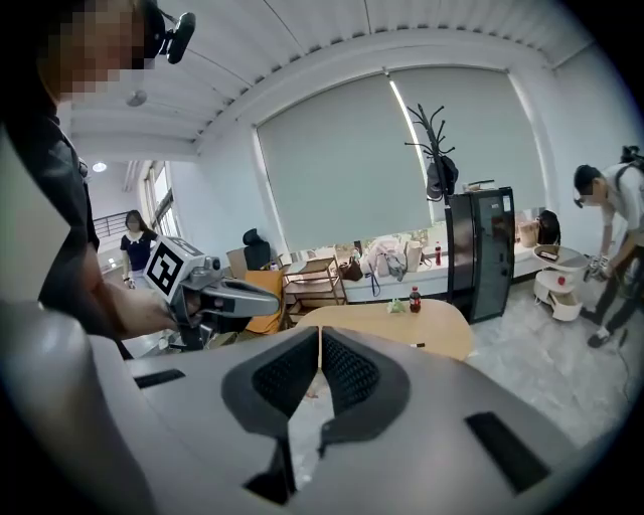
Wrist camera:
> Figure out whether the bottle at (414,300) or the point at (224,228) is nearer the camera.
bottle at (414,300)
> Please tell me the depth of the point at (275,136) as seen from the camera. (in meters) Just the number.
1.588
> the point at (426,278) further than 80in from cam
No
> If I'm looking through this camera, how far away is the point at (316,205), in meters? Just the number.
1.707
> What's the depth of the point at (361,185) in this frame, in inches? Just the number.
58.3
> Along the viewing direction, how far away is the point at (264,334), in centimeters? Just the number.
103.4
